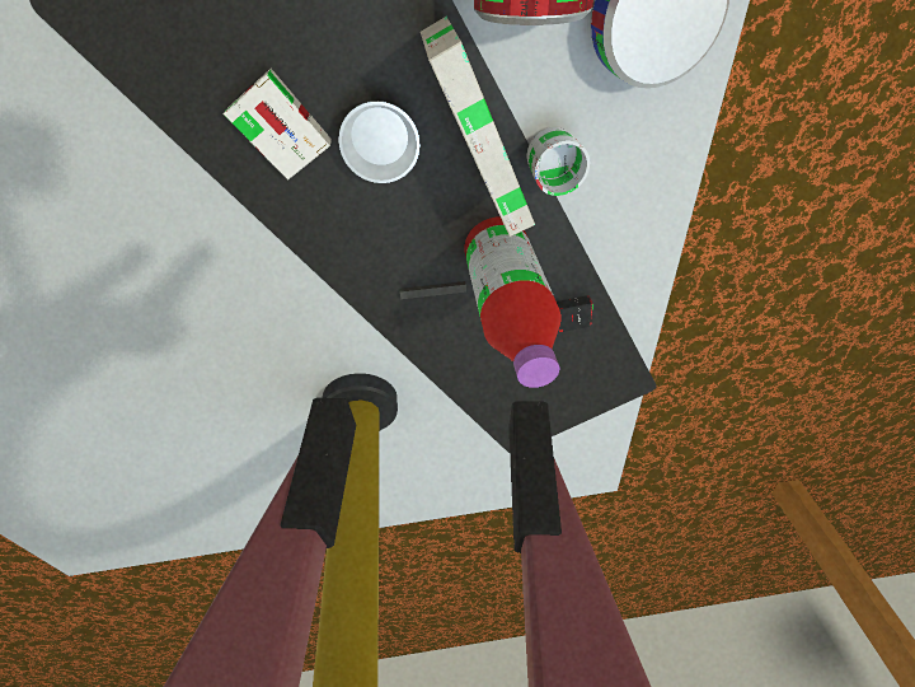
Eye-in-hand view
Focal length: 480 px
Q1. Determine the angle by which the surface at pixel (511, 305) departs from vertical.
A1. around 27 degrees

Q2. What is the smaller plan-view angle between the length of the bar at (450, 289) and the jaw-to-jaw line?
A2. around 2 degrees

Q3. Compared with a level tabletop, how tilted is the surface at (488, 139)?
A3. around 0 degrees

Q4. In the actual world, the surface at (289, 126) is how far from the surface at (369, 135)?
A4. around 2.3 inches

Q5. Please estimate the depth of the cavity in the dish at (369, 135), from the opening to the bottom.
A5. around 0.6 inches

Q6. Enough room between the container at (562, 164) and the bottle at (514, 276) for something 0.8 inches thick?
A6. yep

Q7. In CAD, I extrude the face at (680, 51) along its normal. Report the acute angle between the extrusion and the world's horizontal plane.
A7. around 90 degrees

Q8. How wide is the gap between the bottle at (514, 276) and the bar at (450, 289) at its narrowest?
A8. around 0.7 inches

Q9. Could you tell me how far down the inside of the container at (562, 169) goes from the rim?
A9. around 1.0 inches

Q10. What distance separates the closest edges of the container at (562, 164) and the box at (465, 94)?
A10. around 0.6 inches

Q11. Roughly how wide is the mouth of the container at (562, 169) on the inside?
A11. around 1.5 inches

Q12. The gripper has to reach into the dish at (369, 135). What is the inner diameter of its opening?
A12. around 2.2 inches

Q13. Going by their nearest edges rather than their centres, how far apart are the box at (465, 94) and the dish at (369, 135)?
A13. around 1.2 inches

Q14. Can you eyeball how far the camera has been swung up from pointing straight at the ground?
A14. around 43 degrees

